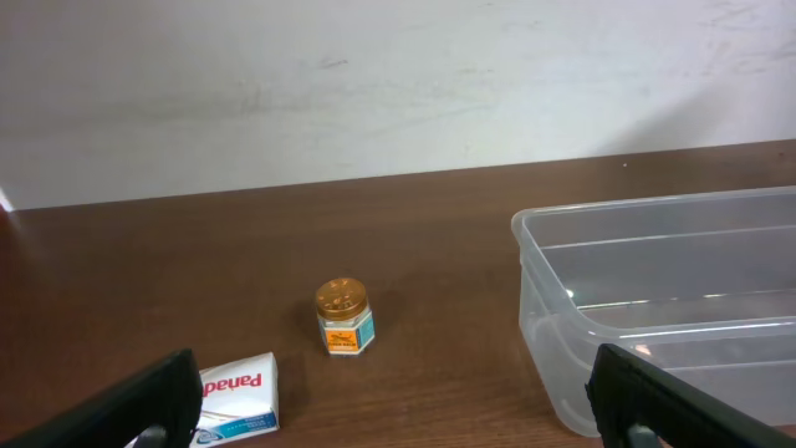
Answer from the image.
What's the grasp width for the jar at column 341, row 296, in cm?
3.9cm
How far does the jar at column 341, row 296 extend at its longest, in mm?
59mm
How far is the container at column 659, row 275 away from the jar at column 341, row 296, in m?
0.257m
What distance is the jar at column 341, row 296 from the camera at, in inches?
11.8in
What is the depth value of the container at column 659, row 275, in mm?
326mm
